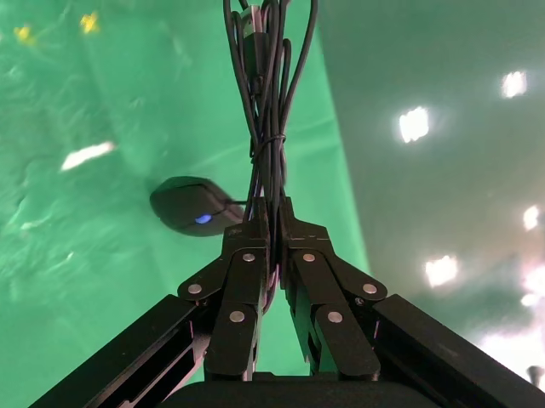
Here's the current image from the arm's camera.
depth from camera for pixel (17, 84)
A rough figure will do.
Estimated at 26 centimetres.
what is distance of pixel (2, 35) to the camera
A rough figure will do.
Its depth is about 25 centimetres.
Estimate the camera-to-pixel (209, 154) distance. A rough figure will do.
Around 34 centimetres.
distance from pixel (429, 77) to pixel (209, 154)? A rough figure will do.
About 27 centimetres apart.
